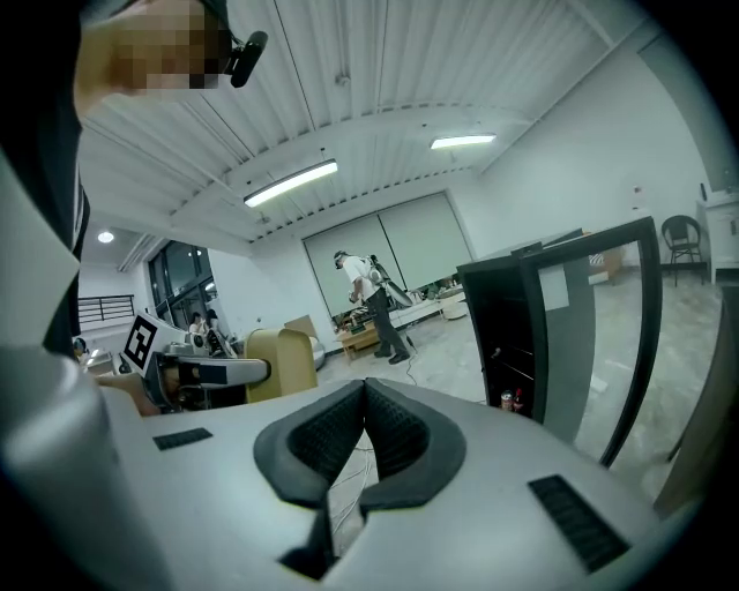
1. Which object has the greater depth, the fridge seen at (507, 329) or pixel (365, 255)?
Pixel (365, 255)
